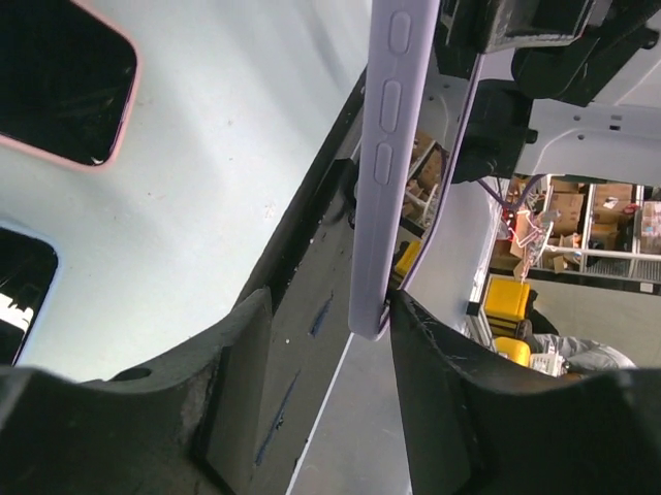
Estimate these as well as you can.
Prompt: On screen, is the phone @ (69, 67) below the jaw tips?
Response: no

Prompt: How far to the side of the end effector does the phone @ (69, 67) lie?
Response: 11.9 centimeters to the left

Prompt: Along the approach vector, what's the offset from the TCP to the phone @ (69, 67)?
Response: 10.0 centimeters

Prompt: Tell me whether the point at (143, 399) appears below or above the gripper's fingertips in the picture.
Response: below

